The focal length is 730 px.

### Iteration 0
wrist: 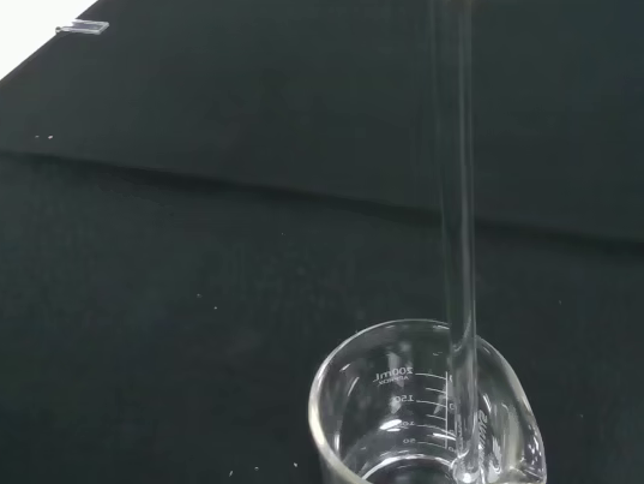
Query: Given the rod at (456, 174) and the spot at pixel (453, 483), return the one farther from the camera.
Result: the rod at (456, 174)
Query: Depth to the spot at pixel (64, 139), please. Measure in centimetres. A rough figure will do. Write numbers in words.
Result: fifty-three centimetres
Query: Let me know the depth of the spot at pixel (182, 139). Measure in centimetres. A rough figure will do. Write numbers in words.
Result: fifty-two centimetres
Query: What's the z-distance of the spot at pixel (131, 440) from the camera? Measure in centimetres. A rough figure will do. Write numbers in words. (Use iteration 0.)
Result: thirty-four centimetres
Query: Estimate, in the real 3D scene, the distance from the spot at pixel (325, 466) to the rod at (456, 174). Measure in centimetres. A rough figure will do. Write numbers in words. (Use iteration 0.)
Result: twenty-seven centimetres

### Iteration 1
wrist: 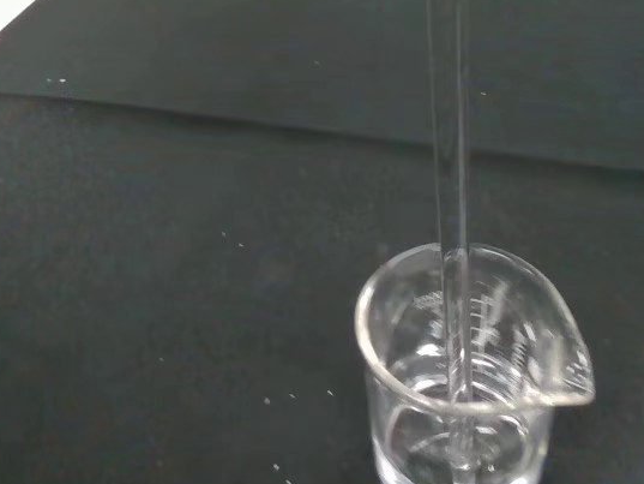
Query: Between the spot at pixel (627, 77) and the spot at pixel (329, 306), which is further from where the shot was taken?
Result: the spot at pixel (627, 77)
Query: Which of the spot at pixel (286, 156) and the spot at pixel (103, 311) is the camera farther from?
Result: the spot at pixel (286, 156)
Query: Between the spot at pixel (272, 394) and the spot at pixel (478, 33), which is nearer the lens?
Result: the spot at pixel (272, 394)
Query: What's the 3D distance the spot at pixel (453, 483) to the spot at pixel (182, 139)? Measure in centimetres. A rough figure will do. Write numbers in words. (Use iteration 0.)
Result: thirty-two centimetres
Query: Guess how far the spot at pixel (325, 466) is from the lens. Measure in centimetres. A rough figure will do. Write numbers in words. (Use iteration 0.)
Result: twenty-two centimetres
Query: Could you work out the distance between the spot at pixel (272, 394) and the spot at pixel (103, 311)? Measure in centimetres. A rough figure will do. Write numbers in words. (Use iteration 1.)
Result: ten centimetres
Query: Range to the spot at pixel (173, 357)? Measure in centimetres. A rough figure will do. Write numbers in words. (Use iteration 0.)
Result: thirty-eight centimetres
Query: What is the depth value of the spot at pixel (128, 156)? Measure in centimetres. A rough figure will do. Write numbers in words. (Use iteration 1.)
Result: forty-six centimetres
